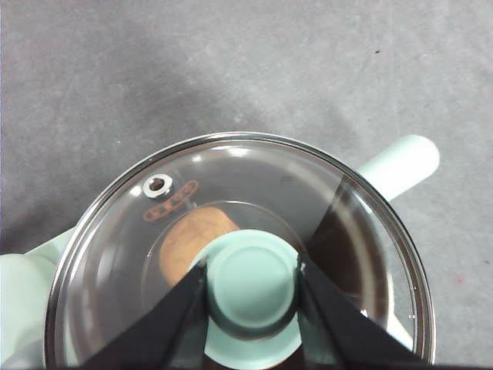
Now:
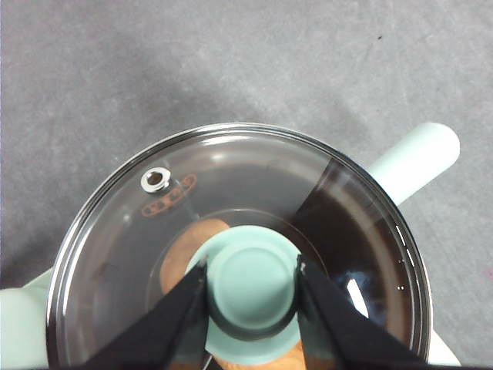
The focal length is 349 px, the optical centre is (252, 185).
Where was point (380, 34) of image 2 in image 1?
[378, 48]
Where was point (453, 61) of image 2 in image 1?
[443, 80]
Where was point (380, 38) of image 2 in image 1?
[377, 52]
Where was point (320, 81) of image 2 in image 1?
[318, 87]
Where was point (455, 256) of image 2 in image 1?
[428, 261]
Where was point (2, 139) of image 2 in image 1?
[8, 113]
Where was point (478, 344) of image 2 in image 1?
[442, 344]
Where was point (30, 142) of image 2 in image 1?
[35, 118]
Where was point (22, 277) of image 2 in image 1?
[22, 246]
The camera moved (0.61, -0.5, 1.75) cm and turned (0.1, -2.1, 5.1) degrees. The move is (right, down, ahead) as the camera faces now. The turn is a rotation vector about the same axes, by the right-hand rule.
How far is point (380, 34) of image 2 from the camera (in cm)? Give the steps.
Match in image 1: (378, 48)
Lens distortion: small
Without the rotation = (378, 48) rotated by (-0.1, 2.1, -5.1) degrees = (380, 36)
Shift in y = 36 - 34 = 2 px, too small to triangulate
Depth by eye ~ 37.7 cm
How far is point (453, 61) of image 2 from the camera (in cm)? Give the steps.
Match in image 1: (443, 80)
Lens distortion: small
Without the rotation = (443, 80) rotated by (-0.1, 2.1, -5.1) degrees = (449, 61)
Shift in x = 449 - 453 = -4 px, too small to triangulate
Depth by eye ~ 37.2 cm
